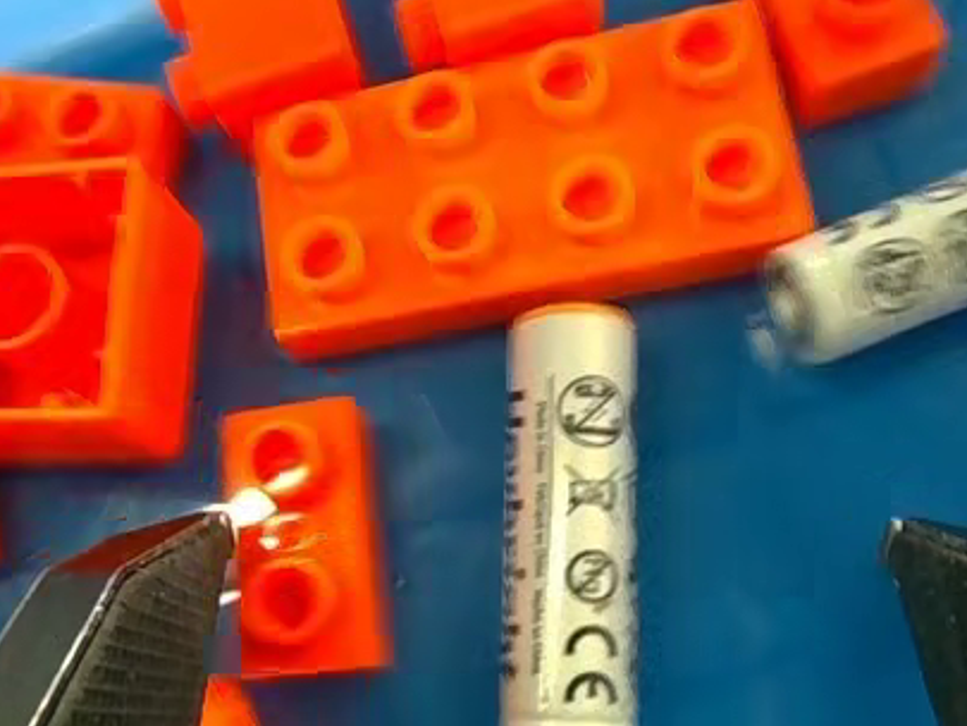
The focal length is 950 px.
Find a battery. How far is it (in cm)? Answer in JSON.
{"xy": [567, 571], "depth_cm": 10.4}
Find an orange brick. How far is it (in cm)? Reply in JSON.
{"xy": [619, 161], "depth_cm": 11.2}
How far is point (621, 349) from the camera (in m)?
0.11
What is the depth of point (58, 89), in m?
0.13
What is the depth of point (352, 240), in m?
0.11
